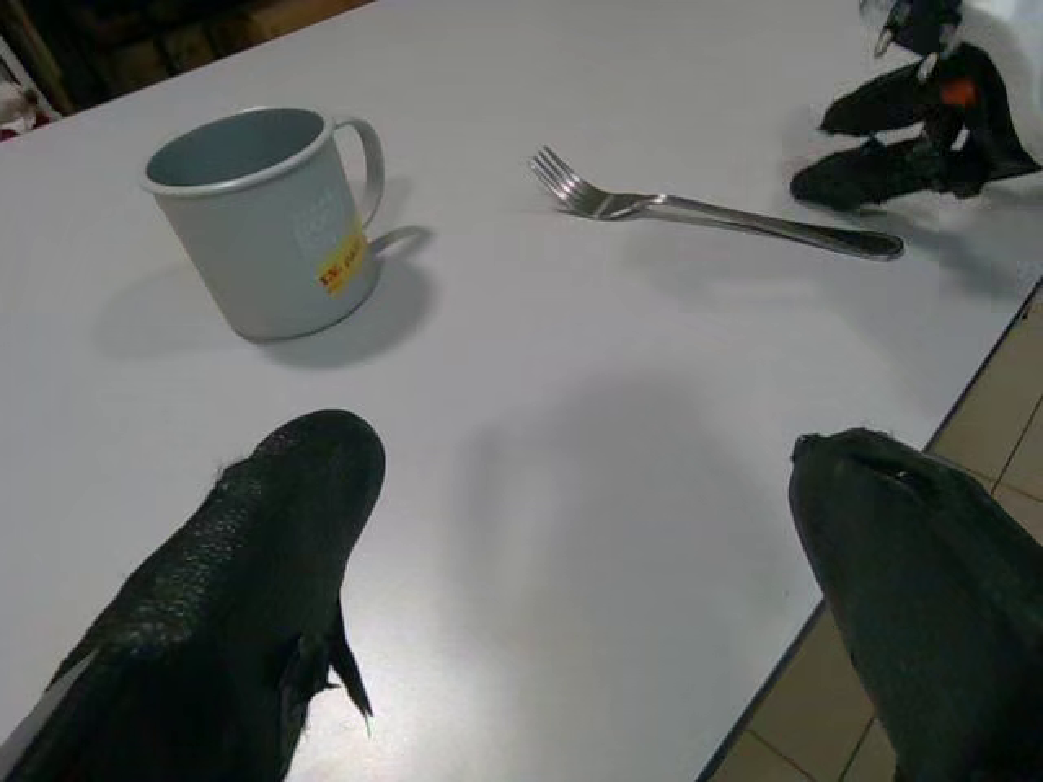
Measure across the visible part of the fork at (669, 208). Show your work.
Actual size ≈ 17.2 cm
Opposite edges: (535, 174), (863, 258)
Size in the image = √((863 - 535)² + (258 - 174)²) = 339 px
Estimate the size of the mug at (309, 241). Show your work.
Actual size ≈ 10.2 cm
Opposite edges: (233, 114), (351, 311)
Size in the image = √((351 - 233)² + (311 - 114)²) = 230 px
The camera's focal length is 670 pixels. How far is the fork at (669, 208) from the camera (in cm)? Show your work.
Distance = focal length × actual size / size in the image = 670 × 17.2 / 339 = 34.0 cm
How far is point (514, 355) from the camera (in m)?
0.276
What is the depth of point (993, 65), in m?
0.231
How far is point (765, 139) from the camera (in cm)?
37.8
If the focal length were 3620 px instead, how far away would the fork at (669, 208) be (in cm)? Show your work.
Distance = focal length × actual size / size in the image = 3620 × 17.2 / 339 = 183.7 cm
